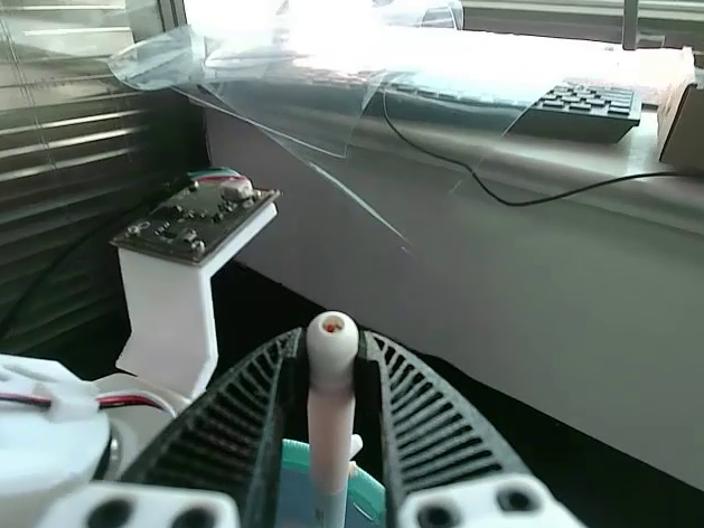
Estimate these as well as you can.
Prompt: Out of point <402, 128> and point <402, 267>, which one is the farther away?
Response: Point <402, 267>.

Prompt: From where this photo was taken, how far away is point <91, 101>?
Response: 510 mm.

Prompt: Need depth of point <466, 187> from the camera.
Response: 375 mm.

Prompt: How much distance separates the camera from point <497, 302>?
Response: 418 mm.

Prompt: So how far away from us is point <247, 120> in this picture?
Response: 451 mm.

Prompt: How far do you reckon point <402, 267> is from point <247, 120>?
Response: 191 mm.

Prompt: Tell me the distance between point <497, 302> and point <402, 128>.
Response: 163 mm.

